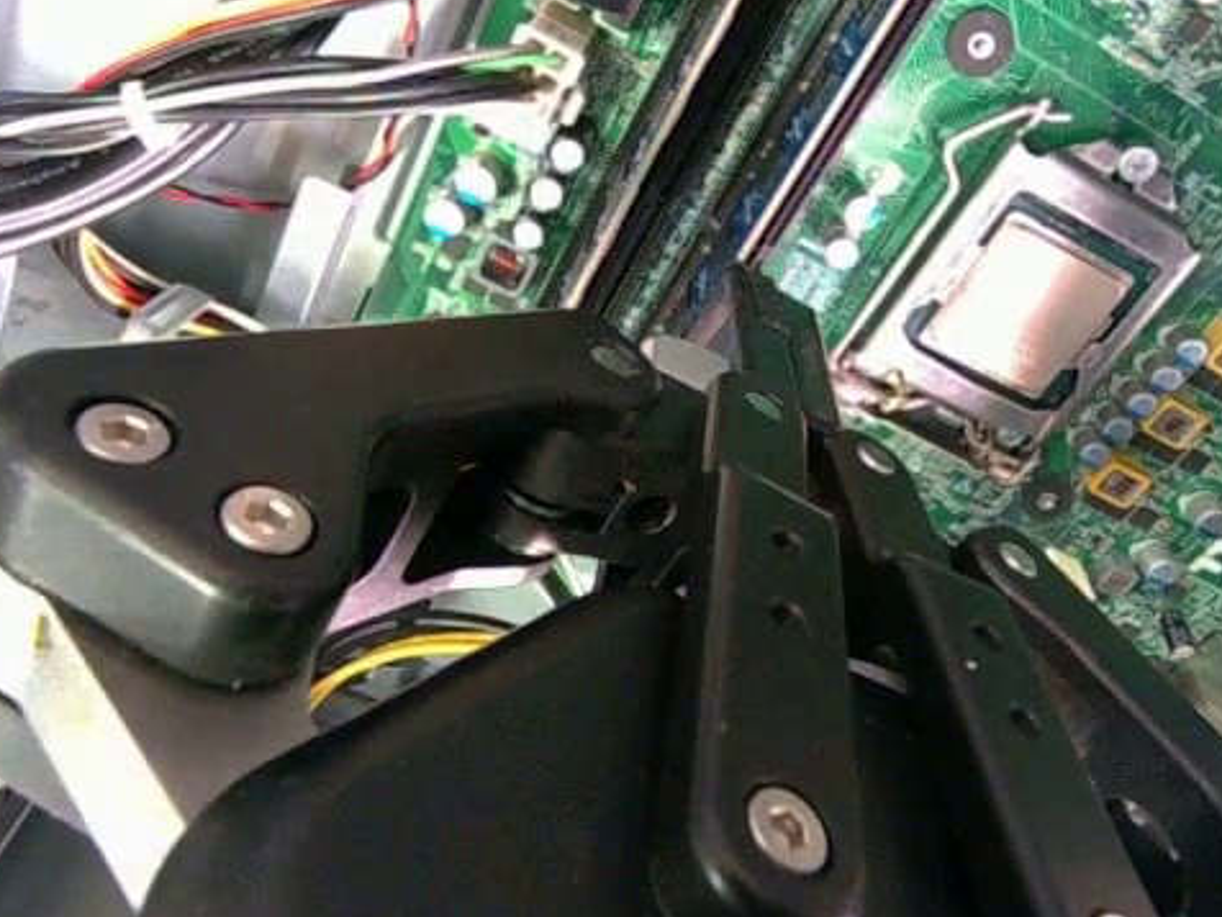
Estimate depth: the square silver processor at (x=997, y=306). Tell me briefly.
Looks like 20.4 cm.
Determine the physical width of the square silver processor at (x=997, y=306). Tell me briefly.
5.7 cm or so.
